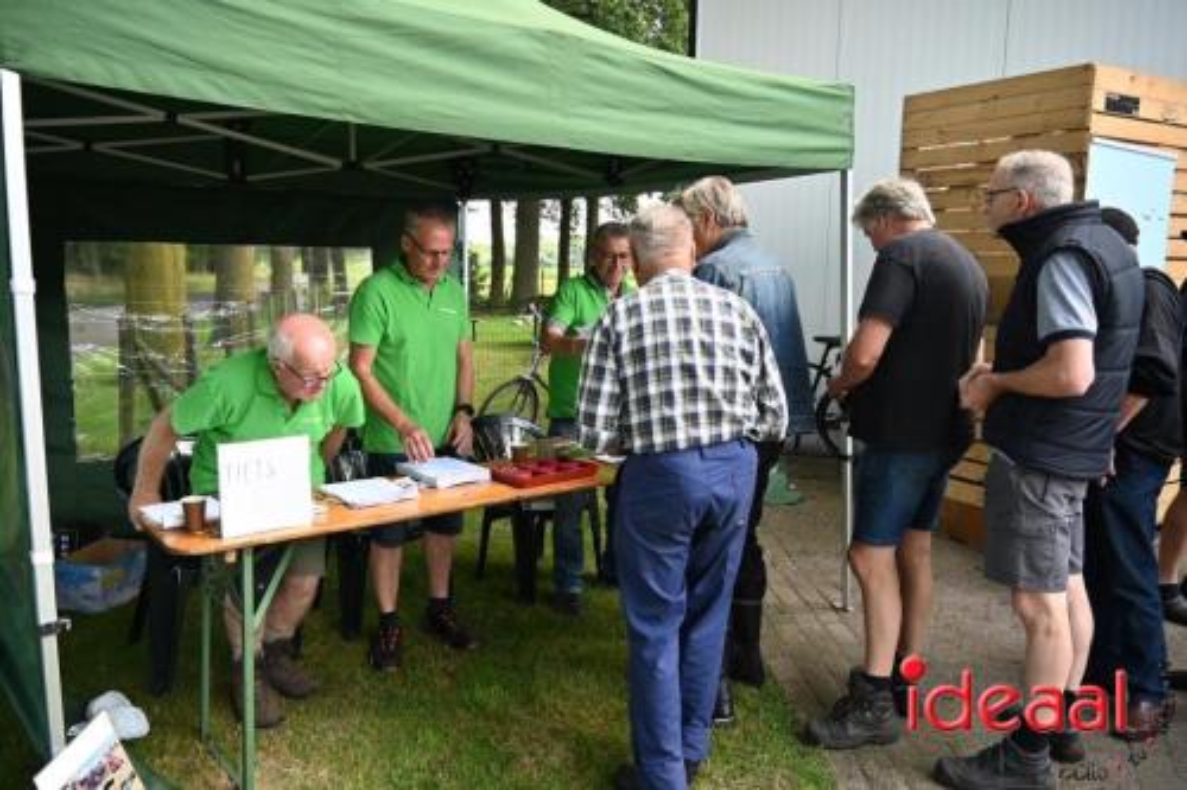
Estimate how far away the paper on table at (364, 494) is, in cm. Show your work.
Endpoints: (324, 495), (418, 485)
Physical span: about 27.2 cm
Span in the image = sqrt((418 - 324)^2 + (495 - 485)^2) = 95 px
Focal length: about 920 px
Distance = focal length * physical span / span in the image = 920 * 27.2 / 95 = 263.4 cm
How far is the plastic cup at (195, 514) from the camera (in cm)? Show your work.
Endpoints: (193, 495), (193, 532)
Physical span: about 9.0 cm
Span in the image = 532 - 495 = 37 px
Distance = focal length * physical span / span in the image = 920 * 9.0 / 37 = 223.8 cm
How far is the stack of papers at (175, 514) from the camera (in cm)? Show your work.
Endpoints: (141, 518), (220, 507)
Physical span: about 20.4 cm
Span in the image = sqrt((220 - 141)^2 + (518 - 507)^2) = 80 px
Distance = focal length * physical span / span in the image = 920 * 20.4 / 80 = 234.6 cm
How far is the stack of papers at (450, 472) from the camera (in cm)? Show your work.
Endpoints: (407, 477), (487, 467)
Physical span: about 25.0 cm
Span in the image = sqrt((487 - 407)^2 + (477 - 467)^2) = 81 px
Distance = focal length * physical span / span in the image = 920 * 25.0 / 81 = 284.0 cm
